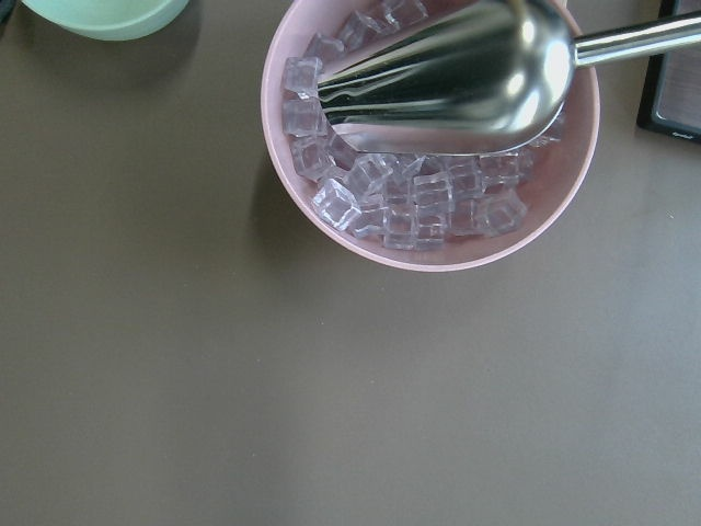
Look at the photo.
What is the true 3D distance from the surface at x=653, y=140 to the surface at x=131, y=30?
Options: 15.6in | 9.2in
15.6in

how far the surface at x=251, y=346 from the surface at x=268, y=332
Use inches.
0.6in.

i need the depth for the surface at x=342, y=445
Options: 14.7in | 23.3in | 36.8in
14.7in

Let me know the depth of the surface at x=268, y=332.
Options: 8.2in | 4.6in | 14.8in
14.8in

Report the depth value at the surface at x=26, y=459.
Options: 7.4in | 14.3in
14.3in

What's the depth to the surface at x=581, y=217?
Options: 15.4in | 26.0in
15.4in

Estimate, in the real 3D scene, the distance from the surface at x=581, y=217 to the surface at x=342, y=445.
Options: 19.7in | 39.4in | 78.7in | 9.9in
9.9in

